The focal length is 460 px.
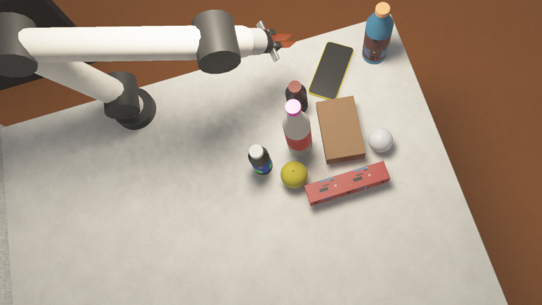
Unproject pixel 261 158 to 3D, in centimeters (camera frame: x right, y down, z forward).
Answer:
(-2.1, 1.4, 100.4)

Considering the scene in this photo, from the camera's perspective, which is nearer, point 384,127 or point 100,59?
point 100,59

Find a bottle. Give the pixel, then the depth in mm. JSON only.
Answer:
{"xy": [377, 34], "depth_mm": 1019}

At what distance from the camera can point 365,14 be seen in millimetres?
2147

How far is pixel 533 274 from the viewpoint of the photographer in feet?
5.688

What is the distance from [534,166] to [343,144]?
3.944 feet

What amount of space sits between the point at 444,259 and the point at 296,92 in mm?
485

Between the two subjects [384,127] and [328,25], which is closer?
[384,127]

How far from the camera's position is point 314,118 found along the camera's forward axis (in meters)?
1.123

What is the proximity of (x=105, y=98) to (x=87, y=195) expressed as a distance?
0.263 metres

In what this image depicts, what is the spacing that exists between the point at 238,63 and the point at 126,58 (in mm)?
202

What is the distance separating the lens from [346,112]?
1.075 metres

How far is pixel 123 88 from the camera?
1.059m

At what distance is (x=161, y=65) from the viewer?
2197mm

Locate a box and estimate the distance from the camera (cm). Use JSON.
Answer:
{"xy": [340, 130], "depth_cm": 106.4}

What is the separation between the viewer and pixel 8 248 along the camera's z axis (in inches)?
43.89

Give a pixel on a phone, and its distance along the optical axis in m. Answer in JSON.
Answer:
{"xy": [331, 71], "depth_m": 1.147}

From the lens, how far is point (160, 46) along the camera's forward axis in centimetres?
82.2

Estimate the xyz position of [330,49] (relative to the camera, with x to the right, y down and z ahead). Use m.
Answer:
(0.151, -0.260, 1.164)
